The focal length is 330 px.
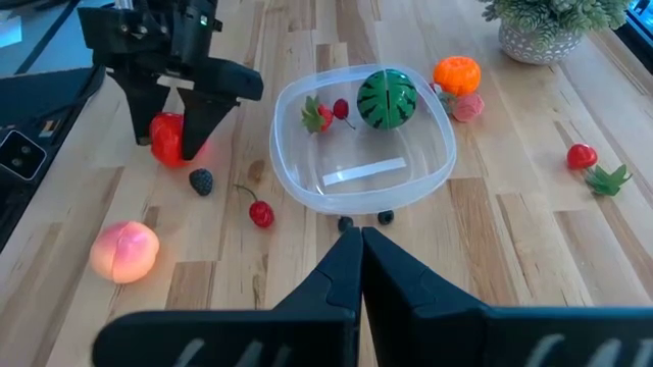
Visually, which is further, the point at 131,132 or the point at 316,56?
the point at 316,56

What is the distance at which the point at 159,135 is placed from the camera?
1.084 feet

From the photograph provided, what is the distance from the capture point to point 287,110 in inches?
16.26

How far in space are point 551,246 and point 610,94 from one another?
0.778 ft

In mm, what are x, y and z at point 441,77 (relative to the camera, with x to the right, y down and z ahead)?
(125, -124, 383)

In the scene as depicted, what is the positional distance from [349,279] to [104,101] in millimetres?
513

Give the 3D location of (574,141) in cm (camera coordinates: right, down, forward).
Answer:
(26.3, -4.8, 35.7)

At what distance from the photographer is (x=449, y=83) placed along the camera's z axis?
37.6 cm

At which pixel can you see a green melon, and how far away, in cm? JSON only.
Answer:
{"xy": [389, 97], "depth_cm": 33.3}

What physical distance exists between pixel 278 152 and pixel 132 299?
0.192m

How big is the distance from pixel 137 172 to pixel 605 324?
0.423 metres

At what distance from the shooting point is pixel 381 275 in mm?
77

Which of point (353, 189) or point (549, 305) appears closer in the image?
point (549, 305)

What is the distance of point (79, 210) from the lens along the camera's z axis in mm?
349

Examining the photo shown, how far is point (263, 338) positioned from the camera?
0.036 m

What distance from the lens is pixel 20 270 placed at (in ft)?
1.027

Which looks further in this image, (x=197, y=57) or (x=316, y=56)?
(x=316, y=56)

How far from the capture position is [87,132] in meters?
0.418
